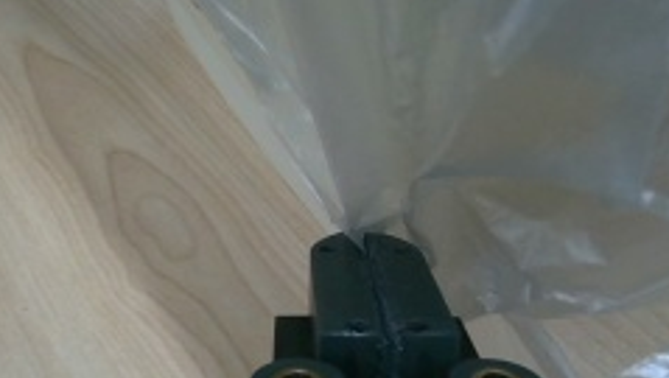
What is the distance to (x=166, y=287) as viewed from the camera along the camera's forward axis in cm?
16.5

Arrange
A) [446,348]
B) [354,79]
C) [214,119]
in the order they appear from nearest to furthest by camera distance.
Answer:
[446,348] → [354,79] → [214,119]

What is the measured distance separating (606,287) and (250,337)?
0.319 ft

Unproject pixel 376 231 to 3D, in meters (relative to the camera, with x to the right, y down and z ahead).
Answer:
(0.009, 0.009, 0.126)

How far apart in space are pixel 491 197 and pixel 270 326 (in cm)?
7.0

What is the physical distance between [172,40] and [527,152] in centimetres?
12.1

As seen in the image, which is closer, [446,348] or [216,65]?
[446,348]

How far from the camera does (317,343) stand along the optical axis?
3.14 inches

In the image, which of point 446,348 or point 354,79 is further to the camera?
point 354,79

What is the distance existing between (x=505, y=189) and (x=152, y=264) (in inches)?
3.98

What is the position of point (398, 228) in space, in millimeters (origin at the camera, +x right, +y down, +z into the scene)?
(14, 9, 135)

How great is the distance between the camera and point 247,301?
0.163m

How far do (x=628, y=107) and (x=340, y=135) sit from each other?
98 millimetres

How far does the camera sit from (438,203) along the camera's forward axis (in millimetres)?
156

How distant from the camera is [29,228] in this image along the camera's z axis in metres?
0.175

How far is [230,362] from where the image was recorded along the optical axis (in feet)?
0.509

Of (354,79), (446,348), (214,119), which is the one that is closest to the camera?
(446,348)

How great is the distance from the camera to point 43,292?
165mm

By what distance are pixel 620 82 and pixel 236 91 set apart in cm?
11.3

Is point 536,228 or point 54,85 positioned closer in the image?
point 536,228

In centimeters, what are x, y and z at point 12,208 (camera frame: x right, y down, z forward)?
(-9.7, 0.6, 17.8)

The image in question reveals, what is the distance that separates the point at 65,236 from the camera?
0.568 feet

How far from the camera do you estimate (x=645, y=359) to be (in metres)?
0.157
